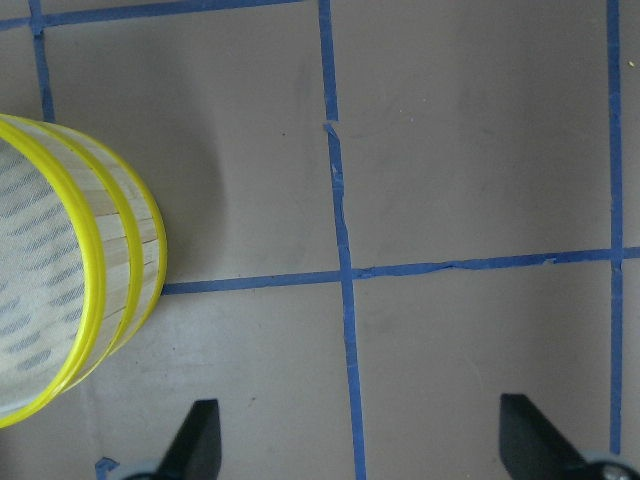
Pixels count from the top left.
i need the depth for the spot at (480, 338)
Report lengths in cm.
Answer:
41.5
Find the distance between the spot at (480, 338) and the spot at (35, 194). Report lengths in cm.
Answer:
37.1
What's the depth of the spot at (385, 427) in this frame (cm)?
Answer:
42.7
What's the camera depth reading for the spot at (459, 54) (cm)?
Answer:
38.4
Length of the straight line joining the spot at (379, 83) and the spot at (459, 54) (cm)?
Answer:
6.9
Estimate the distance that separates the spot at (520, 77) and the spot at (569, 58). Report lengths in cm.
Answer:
4.2
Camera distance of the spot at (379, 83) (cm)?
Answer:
38.8
